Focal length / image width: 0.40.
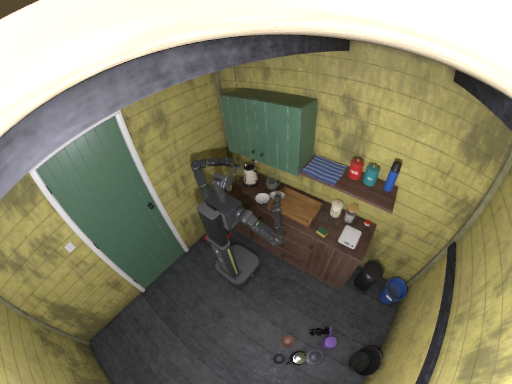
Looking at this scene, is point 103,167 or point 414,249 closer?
point 103,167

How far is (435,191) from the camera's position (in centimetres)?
117.3

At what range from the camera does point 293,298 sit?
2091 mm

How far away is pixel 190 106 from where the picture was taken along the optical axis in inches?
73.38

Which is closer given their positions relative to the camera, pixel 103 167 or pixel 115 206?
pixel 103 167

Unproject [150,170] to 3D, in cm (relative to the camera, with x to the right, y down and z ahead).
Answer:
(-102.0, -20.8, 179.1)

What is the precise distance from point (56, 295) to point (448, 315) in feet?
11.077

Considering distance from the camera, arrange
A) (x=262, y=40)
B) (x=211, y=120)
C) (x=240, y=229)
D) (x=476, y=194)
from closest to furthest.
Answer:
(x=262, y=40)
(x=476, y=194)
(x=211, y=120)
(x=240, y=229)

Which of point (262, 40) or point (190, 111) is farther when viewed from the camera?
point (190, 111)

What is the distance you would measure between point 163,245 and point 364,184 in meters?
2.260

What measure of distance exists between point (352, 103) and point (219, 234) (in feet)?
4.659

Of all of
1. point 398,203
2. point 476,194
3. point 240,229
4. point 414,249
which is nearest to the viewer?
point 476,194

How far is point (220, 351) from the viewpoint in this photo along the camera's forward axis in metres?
1.680

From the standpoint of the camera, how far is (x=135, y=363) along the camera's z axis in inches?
58.02

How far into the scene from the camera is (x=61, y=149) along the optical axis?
1.018 meters

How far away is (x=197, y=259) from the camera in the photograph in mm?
2558

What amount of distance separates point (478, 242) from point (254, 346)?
7.335ft

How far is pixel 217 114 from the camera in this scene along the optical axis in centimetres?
219.4

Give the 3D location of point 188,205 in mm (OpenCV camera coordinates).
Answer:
(-821, 164, 2395)

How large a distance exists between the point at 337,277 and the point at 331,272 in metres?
0.092

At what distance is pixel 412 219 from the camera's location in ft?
4.752

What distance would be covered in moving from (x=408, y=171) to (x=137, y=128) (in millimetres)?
2256

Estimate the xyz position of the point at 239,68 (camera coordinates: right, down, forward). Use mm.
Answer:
(-158, -1184, 1714)
